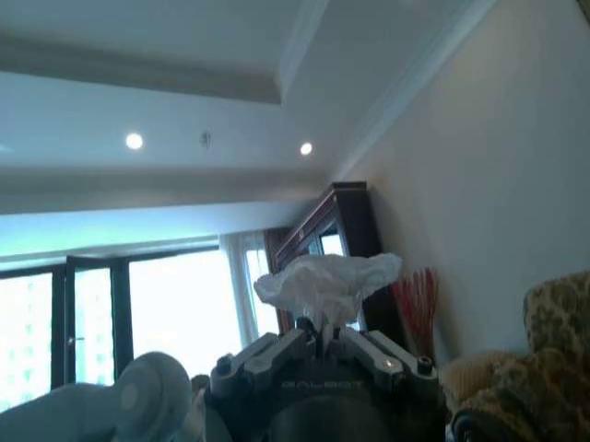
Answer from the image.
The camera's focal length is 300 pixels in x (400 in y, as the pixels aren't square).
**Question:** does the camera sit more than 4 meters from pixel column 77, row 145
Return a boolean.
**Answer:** False

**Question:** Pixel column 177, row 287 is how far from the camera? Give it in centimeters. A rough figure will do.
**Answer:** 390 centimeters.

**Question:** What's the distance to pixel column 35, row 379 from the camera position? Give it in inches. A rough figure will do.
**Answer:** I'd say 117 inches.

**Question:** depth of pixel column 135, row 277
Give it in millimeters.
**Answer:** 3692 millimeters.

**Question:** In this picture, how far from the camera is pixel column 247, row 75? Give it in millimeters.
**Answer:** Close to 2325 millimeters.

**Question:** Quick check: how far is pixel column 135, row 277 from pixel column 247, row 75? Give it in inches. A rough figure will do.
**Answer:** Best guess: 99 inches.

